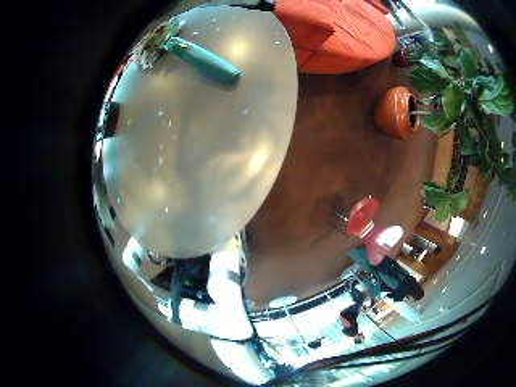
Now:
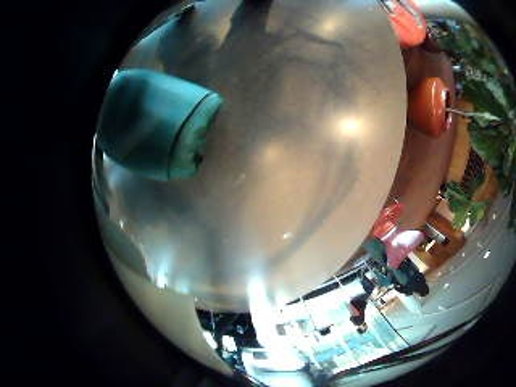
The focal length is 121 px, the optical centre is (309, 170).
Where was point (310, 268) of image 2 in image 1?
[252, 142]
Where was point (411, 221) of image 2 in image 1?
[391, 220]
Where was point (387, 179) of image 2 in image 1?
[286, 101]
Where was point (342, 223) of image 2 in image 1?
[266, 113]
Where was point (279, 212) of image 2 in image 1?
[244, 99]
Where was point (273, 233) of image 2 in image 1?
[241, 107]
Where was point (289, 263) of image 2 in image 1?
[243, 130]
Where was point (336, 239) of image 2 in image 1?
[264, 122]
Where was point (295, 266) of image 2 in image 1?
[245, 135]
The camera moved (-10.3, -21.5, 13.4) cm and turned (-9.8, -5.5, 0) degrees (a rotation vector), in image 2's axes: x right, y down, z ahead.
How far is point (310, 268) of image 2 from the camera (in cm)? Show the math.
Same point in image 1: (252, 142)
Lens distortion: too large to triangulate
Estimated depth ≈ 11.3 cm
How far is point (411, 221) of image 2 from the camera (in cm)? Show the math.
Same point in image 1: (391, 220)
Lens distortion: too large to triangulate
Estimated depth ≈ 111.7 cm
